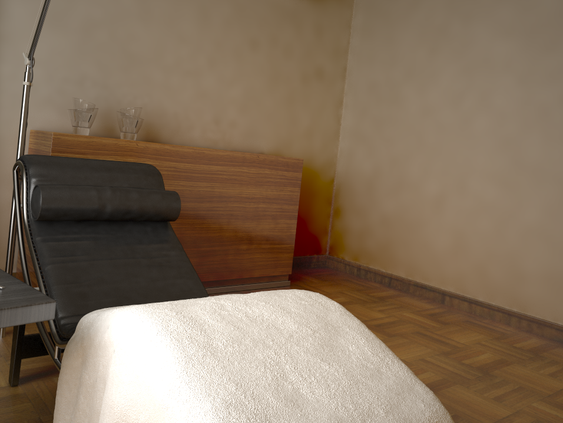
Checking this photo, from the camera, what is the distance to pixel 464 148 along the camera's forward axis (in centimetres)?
354

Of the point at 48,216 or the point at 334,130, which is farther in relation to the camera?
the point at 334,130

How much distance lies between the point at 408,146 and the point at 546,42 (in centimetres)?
117

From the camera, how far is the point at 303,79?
13.4ft

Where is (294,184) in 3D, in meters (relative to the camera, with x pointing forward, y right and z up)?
(3.60, 0.09, 0.18)

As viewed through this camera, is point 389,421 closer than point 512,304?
Yes

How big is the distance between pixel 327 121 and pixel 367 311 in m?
1.72

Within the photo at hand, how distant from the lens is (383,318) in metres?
3.17

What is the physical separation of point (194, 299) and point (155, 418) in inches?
14.8

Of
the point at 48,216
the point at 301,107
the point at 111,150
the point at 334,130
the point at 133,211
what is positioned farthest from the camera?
the point at 334,130

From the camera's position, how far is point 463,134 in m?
3.54

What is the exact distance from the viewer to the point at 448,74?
11.9 ft

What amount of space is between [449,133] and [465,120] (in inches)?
5.7

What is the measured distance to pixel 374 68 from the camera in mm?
4142

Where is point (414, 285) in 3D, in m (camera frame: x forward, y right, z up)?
(3.85, 0.97, -0.54)

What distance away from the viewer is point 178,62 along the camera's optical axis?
133 inches

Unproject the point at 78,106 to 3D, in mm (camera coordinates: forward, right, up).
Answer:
(2715, -1073, 554)

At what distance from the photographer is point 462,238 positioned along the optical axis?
140 inches

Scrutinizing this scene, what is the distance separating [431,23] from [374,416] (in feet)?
10.8

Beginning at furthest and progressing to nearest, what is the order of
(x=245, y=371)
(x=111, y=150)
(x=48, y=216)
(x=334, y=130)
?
(x=334, y=130), (x=111, y=150), (x=48, y=216), (x=245, y=371)

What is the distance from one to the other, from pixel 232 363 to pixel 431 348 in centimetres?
189

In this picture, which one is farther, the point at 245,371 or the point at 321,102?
the point at 321,102

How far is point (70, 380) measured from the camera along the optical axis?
139 centimetres
